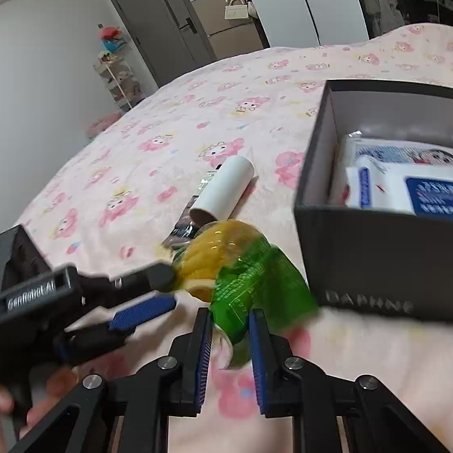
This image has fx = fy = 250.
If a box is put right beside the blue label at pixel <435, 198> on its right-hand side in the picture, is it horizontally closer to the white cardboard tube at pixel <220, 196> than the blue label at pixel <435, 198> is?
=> no
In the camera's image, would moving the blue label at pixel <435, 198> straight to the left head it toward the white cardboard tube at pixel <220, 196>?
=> yes
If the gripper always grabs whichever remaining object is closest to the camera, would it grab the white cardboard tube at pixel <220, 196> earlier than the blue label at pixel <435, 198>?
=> no
